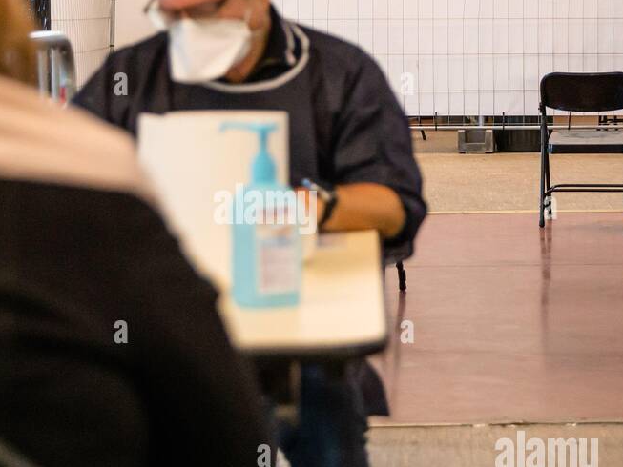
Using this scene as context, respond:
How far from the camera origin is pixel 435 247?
6220 millimetres

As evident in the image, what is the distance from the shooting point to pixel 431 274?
5.62 m

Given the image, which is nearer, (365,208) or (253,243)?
(253,243)

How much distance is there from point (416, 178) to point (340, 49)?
272mm

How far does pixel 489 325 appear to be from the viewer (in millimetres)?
4741

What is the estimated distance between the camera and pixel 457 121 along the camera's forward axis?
32.8 feet

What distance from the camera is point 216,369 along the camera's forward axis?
3.62ft

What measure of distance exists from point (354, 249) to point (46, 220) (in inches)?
43.3

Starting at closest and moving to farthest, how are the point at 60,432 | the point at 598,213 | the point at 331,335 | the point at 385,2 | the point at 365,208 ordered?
1. the point at 60,432
2. the point at 331,335
3. the point at 365,208
4. the point at 598,213
5. the point at 385,2

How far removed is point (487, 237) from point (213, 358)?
544 centimetres

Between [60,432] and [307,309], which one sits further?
[307,309]

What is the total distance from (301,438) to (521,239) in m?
4.19

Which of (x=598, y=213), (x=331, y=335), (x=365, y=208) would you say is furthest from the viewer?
(x=598, y=213)

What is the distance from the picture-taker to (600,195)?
778cm

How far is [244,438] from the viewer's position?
3.77ft

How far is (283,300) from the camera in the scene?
170 centimetres

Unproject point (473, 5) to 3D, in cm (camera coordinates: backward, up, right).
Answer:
(-968, 156, 111)

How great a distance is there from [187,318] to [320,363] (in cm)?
49

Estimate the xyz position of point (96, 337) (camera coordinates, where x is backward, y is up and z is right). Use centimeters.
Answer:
(-103, -8, -16)

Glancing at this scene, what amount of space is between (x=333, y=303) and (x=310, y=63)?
821mm

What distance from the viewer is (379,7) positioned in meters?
9.72

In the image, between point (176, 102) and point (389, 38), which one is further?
point (389, 38)

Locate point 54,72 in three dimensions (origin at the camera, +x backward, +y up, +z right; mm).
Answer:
(-3115, 358, -571)
